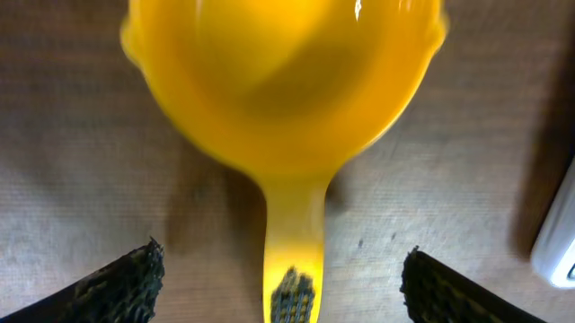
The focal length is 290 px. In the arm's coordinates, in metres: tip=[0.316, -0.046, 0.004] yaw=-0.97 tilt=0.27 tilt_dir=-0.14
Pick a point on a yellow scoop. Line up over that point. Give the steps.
Yellow scoop: at (284, 77)
Spot straight below the gripper: (285, 264)
Error right in the picture ≈ 0.001 m
Error up in the picture ≈ 0.059 m
Picture right, in the arm's axes = (cos(yaw), sin(yaw)) = (cos(-0.97), sin(-0.97)) = (0.565, -0.825)
Picture up, in the arm's axes = (-sin(yaw), cos(yaw)) = (0.825, 0.565)
Move = error right · picture right + error up · picture up = 0.001 · (0.565, -0.825) + 0.059 · (0.825, 0.565) = (0.049, 0.033) m
Goal = tip + move = (0.316, -0.046) + (0.049, 0.033) = (0.365, -0.013) m
Distance to move = √(0.049² + 0.033²) = 0.059 m
Lined up before moving (within 0.02 m)? 0.059 ≥ 0.02, so no
